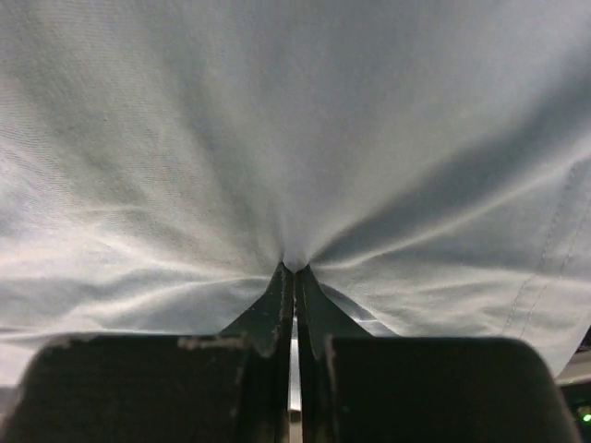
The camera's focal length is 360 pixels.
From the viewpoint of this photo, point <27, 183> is 13 cm away.
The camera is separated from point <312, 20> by 9 cm.
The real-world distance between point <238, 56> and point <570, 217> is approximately 14 cm.
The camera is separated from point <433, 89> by 11 cm.
